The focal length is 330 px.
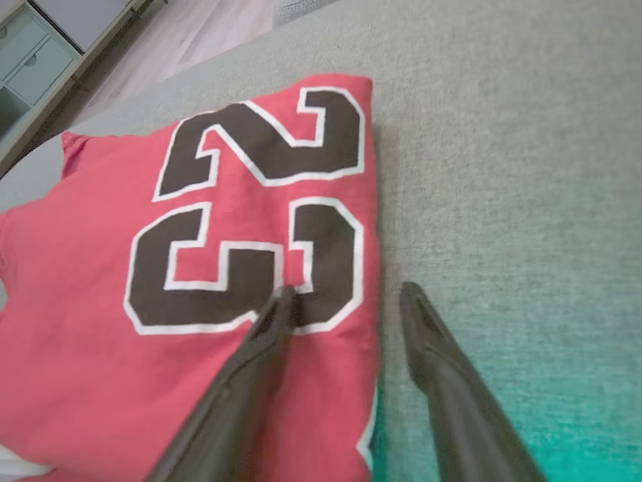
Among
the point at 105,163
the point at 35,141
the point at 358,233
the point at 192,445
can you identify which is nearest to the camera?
the point at 192,445

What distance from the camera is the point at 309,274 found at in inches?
3.97

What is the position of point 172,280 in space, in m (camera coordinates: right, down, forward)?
(-0.047, 0.013, 0.108)

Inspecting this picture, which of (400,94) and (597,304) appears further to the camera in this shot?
(400,94)

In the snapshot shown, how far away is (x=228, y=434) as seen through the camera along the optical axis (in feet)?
0.205

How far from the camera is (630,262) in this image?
0.255ft

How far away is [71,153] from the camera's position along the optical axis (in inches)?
7.87

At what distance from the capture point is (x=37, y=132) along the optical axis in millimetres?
2029

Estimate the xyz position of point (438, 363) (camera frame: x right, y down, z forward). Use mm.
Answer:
(27, 28, 73)

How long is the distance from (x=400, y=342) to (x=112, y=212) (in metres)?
0.123

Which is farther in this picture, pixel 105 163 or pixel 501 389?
pixel 105 163

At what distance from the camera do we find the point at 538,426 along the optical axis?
0.230 ft

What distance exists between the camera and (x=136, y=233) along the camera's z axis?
0.404 feet

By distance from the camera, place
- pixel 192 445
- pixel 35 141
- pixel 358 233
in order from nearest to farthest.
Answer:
1. pixel 192 445
2. pixel 358 233
3. pixel 35 141

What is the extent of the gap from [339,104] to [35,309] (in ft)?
0.503

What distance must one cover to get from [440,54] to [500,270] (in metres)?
0.112

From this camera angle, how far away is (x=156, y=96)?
0.319 metres

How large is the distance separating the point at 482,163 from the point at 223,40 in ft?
5.643

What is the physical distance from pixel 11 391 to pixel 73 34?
8.220 feet

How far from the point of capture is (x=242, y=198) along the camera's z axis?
0.113m

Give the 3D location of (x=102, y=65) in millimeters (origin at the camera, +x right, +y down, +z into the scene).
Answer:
(-1450, -1161, 2332)

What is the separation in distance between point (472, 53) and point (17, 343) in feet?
0.768
